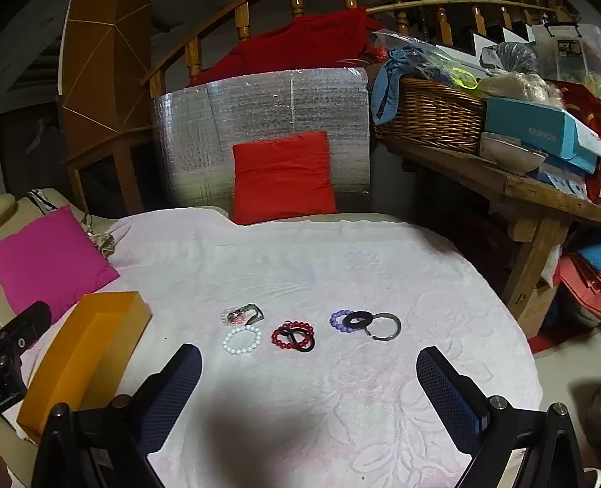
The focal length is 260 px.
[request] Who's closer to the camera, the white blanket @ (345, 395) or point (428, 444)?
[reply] Point (428, 444), it seems.
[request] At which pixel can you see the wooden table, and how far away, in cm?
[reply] (514, 184), 35.0 cm
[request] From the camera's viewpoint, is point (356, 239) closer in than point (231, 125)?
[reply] yes
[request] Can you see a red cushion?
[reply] yes
